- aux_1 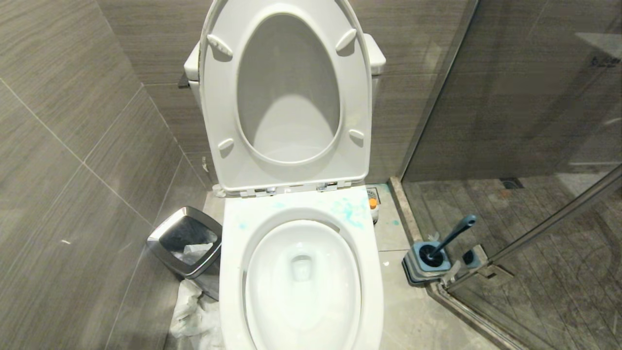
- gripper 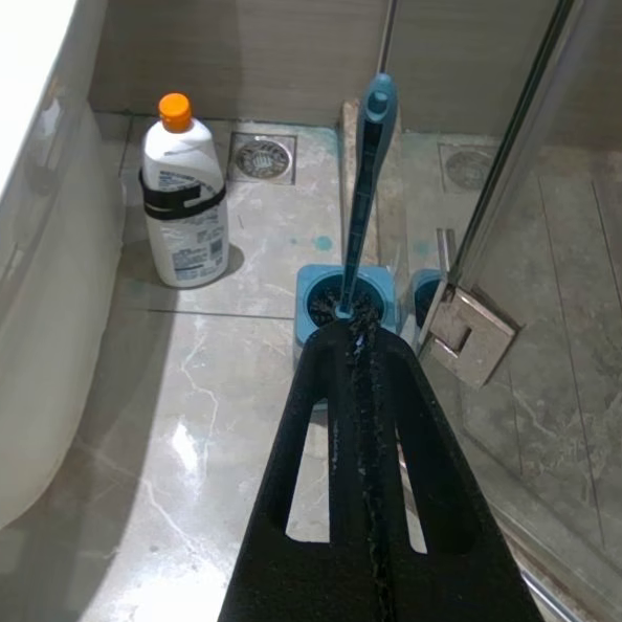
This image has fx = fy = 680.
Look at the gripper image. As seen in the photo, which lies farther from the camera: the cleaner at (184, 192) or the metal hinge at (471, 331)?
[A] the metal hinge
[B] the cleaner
B
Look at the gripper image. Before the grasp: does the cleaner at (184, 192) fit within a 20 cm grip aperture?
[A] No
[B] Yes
B
